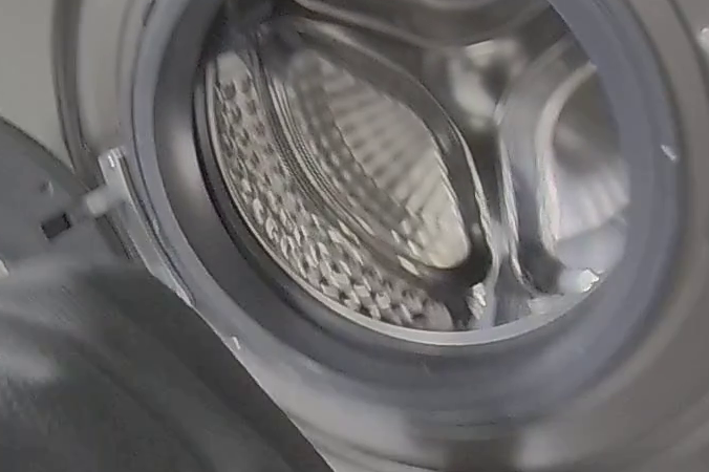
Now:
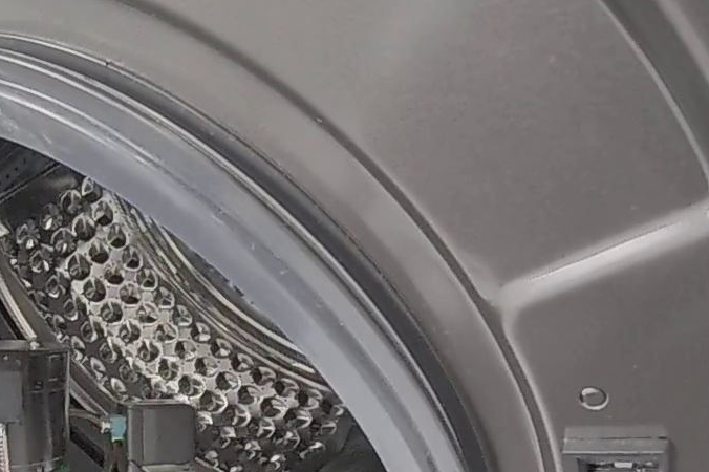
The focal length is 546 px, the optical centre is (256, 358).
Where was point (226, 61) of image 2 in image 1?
out of view
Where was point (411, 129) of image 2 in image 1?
out of view
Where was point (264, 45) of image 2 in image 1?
out of view
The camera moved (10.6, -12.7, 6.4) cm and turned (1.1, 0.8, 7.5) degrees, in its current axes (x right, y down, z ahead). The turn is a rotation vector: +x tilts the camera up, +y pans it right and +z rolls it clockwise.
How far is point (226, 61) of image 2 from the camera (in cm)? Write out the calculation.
In image 1: out of view, so can't triangulate
Depth ≈ 8.8 cm
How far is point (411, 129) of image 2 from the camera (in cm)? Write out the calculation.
In image 1: out of view, so can't triangulate
Depth ≈ 7.9 cm
